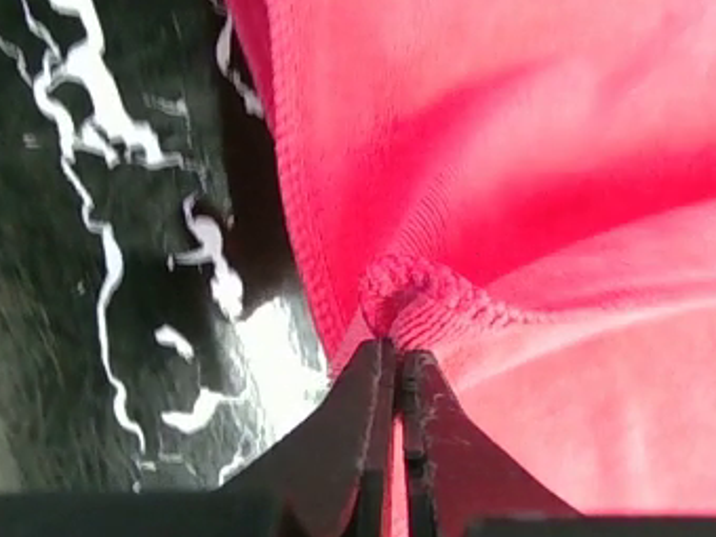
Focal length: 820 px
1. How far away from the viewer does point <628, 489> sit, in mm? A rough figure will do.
~277 mm
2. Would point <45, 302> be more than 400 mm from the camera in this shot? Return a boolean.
False
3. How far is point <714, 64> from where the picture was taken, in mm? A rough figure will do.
~265 mm
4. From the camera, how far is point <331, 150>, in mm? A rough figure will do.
~222 mm
